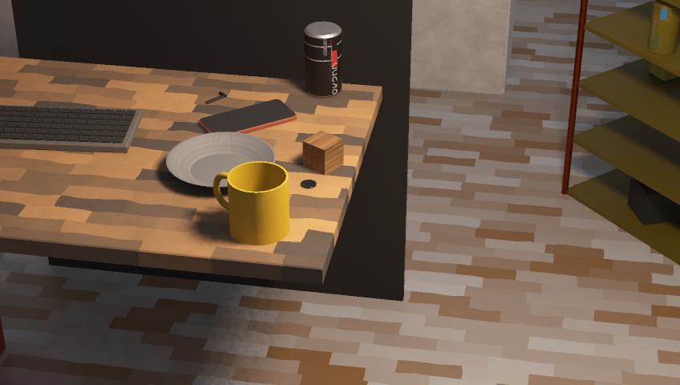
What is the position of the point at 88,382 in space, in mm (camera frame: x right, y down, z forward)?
(-534, 403, 2793)

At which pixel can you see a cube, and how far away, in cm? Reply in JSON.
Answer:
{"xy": [322, 152], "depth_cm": 209.8}

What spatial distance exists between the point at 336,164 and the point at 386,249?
863 mm

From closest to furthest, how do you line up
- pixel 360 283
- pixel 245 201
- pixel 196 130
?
pixel 245 201, pixel 196 130, pixel 360 283

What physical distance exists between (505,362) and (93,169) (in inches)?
43.92

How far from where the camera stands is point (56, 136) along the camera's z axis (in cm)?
219.7

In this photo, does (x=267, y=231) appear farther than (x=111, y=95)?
No

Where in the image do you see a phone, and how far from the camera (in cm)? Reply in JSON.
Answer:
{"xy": [249, 118], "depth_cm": 226.4}

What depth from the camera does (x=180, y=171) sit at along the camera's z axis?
2103mm

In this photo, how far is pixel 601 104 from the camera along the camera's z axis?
3.86 m

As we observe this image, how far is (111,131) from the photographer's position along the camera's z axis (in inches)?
86.86

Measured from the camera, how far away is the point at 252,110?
2289 millimetres

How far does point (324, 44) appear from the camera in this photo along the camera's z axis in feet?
7.50

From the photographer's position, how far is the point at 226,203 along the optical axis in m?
1.99

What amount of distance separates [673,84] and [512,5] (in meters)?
0.75

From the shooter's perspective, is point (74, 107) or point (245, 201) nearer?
point (245, 201)

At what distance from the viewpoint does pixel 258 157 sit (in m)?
2.15

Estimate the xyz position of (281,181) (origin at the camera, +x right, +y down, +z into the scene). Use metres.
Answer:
(-0.087, -0.016, 1.968)

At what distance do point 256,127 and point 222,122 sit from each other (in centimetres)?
6.0
